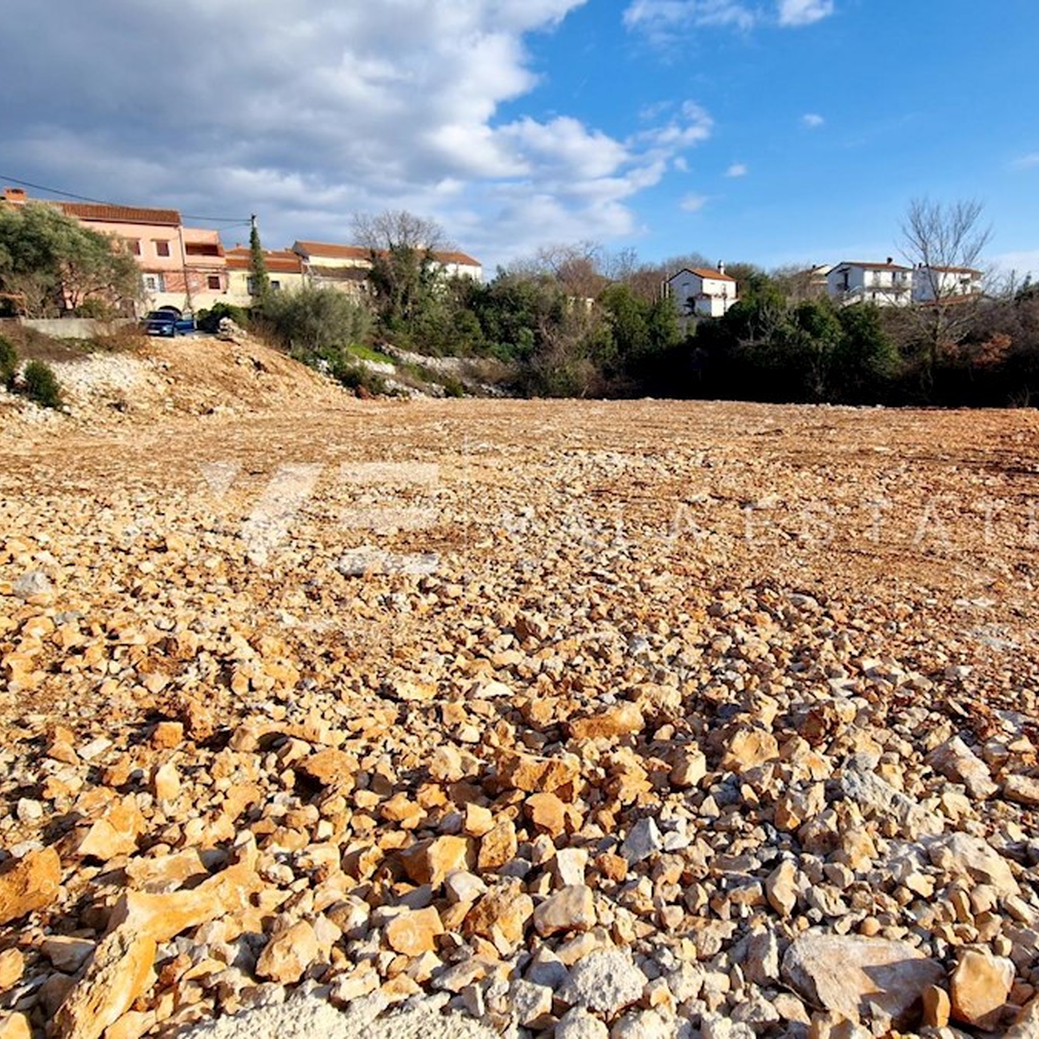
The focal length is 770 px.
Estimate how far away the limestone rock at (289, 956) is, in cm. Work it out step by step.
Edge pixels: (256, 976), (313, 925)
Physical size ≈ 19.7 cm
Size in pixels = √((313 - 256)² + (976 - 925)²) = 76 px
Depth = focal length · physical size / size in pixels = 770 · 19.7 / 76 = 199.6 cm
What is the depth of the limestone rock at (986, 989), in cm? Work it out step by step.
Edge pixels: (989, 953), (968, 1024)
Physical size ≈ 18.2 cm
Size in pixels = √((989 - 968)² + (1024 - 953)²) = 74 px
Depth = focal length · physical size / size in pixels = 770 · 18.2 / 74 = 189.4 cm
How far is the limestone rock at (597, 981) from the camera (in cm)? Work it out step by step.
Edge pixels: (562, 983), (647, 982)
Physical size ≈ 21.3 cm
Size in pixels = √((647 - 562)² + (983 - 982)²) = 85 px
Depth = focal length · physical size / size in pixels = 770 · 21.3 / 85 = 193.0 cm
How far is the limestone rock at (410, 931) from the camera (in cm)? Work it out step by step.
Edge pixels: (383, 931), (443, 931)
Physical size ≈ 16.1 cm
Size in pixels = 443 - 383 = 60 px
Depth = focal length · physical size / size in pixels = 770 · 16.1 / 60 = 206.6 cm
